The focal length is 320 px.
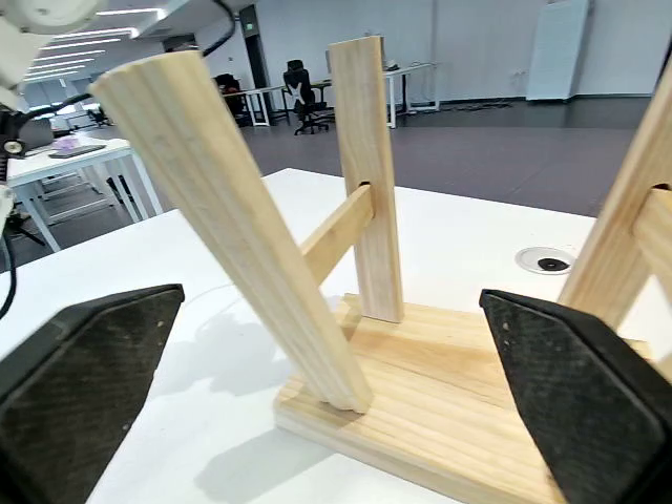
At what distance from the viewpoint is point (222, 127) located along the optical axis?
105 millimetres

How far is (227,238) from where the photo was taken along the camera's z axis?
4.98 inches

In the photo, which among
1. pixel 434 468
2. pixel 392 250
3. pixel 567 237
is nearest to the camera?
pixel 434 468

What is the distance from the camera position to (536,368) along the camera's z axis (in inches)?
2.87

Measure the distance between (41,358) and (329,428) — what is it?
0.579ft

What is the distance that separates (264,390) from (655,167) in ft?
0.89

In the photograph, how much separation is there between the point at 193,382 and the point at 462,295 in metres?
0.27

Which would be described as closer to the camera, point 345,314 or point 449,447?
point 449,447

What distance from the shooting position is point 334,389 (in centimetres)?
18.8

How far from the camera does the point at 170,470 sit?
21.1cm

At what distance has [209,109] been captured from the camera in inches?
3.97

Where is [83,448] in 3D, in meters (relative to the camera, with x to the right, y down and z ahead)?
(-0.047, 0.033, 0.060)

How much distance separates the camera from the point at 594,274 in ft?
0.57

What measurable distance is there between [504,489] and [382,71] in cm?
23.4

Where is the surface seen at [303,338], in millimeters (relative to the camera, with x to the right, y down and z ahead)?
(-15, 34, 161)

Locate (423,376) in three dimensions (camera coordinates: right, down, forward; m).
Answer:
(0.063, 0.073, 0.223)

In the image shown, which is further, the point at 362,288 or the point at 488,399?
the point at 362,288

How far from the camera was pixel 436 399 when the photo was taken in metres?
0.21

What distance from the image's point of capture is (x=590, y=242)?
170 mm

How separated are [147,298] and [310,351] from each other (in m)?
0.10

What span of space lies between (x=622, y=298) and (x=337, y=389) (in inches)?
6.53

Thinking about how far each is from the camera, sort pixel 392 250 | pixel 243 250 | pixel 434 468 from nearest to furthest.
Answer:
pixel 243 250
pixel 434 468
pixel 392 250

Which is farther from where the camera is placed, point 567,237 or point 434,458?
point 567,237
